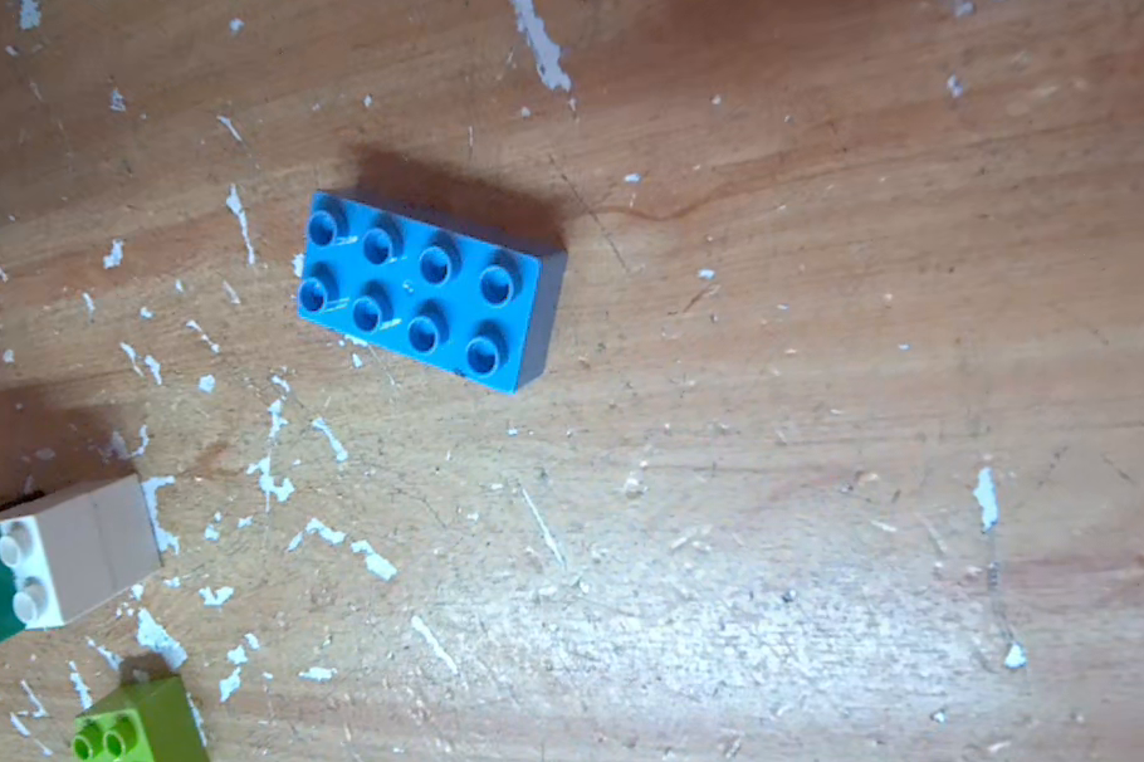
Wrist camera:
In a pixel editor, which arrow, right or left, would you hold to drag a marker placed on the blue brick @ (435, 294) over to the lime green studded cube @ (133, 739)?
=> Left
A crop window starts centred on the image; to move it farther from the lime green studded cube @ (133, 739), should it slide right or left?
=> Right
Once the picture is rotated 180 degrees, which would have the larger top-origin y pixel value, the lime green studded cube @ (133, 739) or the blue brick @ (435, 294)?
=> The blue brick
